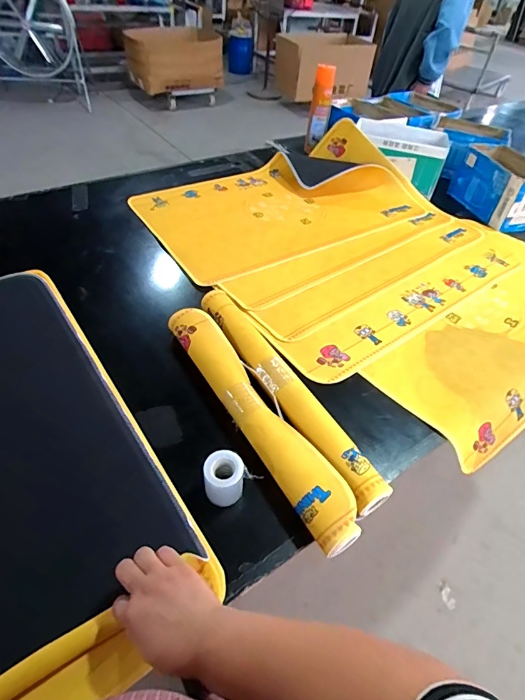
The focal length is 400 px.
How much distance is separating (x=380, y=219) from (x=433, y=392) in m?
0.654

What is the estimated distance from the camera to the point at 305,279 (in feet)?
3.128

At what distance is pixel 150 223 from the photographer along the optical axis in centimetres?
106.5

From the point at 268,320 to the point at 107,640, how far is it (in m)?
0.606

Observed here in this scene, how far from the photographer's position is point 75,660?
0.431 m

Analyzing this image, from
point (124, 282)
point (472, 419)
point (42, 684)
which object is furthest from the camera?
point (124, 282)

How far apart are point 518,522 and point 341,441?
51.51 inches

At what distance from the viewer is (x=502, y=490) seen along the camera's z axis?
1552 mm

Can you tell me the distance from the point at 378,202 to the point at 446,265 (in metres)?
0.330

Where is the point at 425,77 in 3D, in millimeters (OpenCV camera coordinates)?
(857, -1433, 2106)

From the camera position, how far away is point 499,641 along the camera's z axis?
4.083 ft

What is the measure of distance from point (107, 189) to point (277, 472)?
1018 millimetres

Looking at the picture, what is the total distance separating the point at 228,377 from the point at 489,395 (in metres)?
0.488

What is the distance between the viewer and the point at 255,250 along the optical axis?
40.09 inches

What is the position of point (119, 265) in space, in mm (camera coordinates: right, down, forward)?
(-332, -196, 927)

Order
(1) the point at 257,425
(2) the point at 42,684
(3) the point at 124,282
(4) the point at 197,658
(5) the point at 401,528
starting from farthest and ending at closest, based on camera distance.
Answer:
(5) the point at 401,528
(3) the point at 124,282
(1) the point at 257,425
(2) the point at 42,684
(4) the point at 197,658

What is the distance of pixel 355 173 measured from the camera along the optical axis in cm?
126.9

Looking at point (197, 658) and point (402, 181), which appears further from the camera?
point (402, 181)

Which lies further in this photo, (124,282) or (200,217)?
(200,217)

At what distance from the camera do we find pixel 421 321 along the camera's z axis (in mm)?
886

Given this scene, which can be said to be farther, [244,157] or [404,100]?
[404,100]

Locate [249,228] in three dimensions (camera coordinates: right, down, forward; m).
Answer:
(-0.035, -0.331, 1.088)

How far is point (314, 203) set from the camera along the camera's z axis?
4.018 feet
